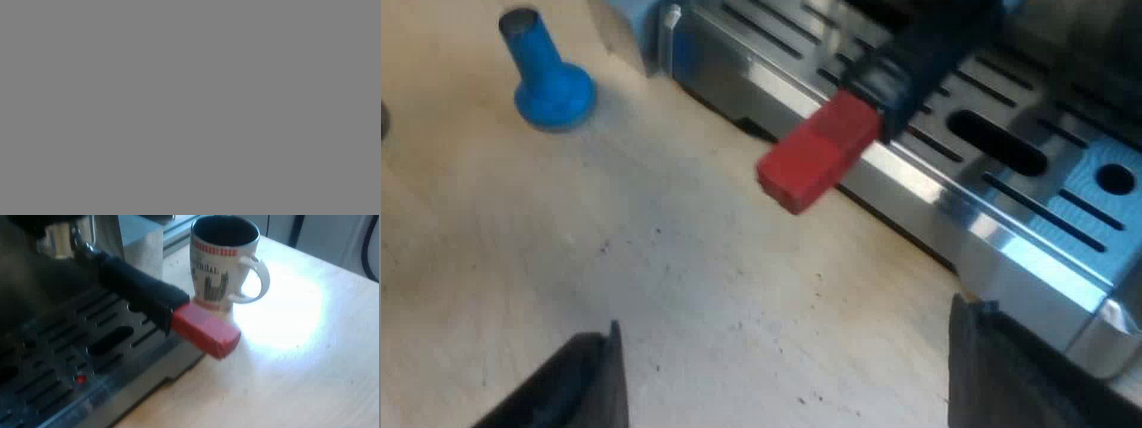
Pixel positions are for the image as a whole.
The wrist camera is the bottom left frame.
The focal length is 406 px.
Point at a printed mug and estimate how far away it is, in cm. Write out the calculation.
Pixel: (218, 264)
Opposite edges: (190, 267), (256, 257)
Apparent size = sqrt((256 - 190)^2 + (267 - 257)^2) = 67 px
Real size ≈ 7.9 cm
Depth = focal length * real size / apparent size = 406 * 7.9 / 67 = 47.9 cm
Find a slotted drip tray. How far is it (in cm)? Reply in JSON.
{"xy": [40, 385], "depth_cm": 35.0}
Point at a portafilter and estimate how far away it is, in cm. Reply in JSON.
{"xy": [60, 237], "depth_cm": 30.9}
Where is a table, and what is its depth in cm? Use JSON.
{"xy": [255, 425], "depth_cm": 40.4}
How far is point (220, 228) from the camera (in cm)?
51.1
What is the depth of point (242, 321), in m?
0.520
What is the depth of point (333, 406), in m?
0.429
